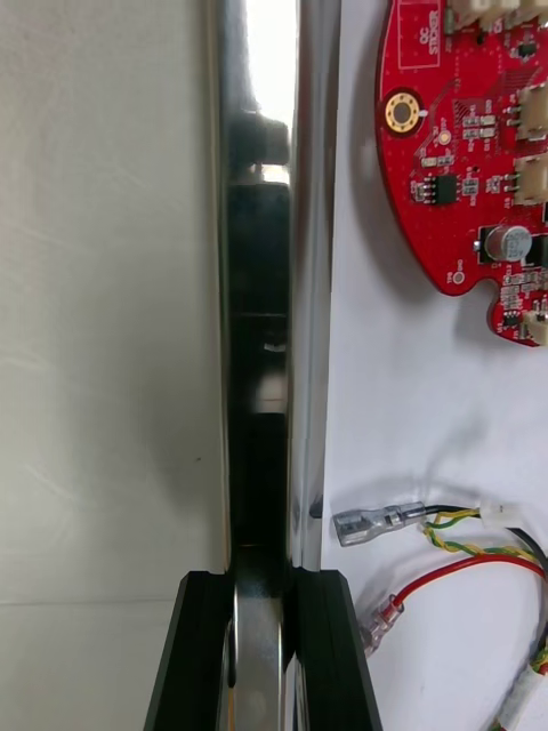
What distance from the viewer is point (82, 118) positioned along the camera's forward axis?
90 millimetres

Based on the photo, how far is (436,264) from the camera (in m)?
0.10

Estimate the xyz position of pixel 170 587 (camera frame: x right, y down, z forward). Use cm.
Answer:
(-2.6, 6.3, 12.7)

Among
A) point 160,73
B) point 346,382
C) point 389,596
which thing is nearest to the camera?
point 160,73

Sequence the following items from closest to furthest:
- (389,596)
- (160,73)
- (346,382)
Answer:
1. (160,73)
2. (346,382)
3. (389,596)

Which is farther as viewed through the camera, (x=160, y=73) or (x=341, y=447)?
(x=341, y=447)

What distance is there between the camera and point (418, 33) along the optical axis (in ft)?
0.29

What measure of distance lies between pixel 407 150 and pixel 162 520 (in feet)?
0.35

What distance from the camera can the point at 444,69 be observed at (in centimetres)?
9.1

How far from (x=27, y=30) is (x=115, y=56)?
0.054 ft

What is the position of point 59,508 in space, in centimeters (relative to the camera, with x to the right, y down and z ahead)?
(-5.3, 3.8, 11.7)

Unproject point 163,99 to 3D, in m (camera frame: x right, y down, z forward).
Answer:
(-0.020, -0.053, 0.090)

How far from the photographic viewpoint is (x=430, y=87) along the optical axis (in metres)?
0.09

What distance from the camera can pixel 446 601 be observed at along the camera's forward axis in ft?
0.43

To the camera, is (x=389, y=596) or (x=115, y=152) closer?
(x=115, y=152)

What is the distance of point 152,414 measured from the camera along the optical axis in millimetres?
110

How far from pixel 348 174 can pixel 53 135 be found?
0.06m

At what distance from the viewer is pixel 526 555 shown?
0.13 meters

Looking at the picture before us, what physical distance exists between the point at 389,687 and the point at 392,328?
11.8 centimetres

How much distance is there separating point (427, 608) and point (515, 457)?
2.10 inches

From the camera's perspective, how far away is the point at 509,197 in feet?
0.32

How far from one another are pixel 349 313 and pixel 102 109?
0.07 metres

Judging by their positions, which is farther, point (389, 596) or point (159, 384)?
point (389, 596)
